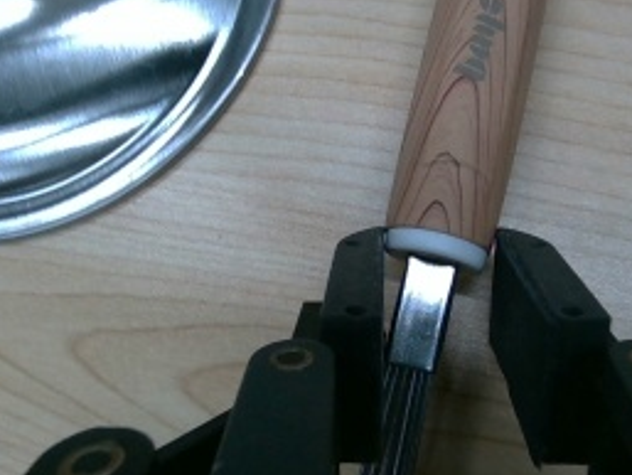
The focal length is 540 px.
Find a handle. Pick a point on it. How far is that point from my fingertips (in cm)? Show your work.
Where the fingertips would meet: at (437, 269), depth ~ 11.2 cm
Handle: at (485, 33), depth ~ 9.0 cm
Forward = object depth - fingertip depth = 9.0 - 11.2 = -2.2 cm
Right of the fingertips ~ 0.7 cm
Down from the fingertips ~ -4.1 cm
Straight-line distance = sqrt(forward**2 + right**2 + down**2) = sqrt((-2.2)**2 + 0.7**2 + (-4.1)**2) = 4.7 cm
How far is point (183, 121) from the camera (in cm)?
12.5
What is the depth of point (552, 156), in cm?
11.9
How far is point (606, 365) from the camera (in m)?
0.069
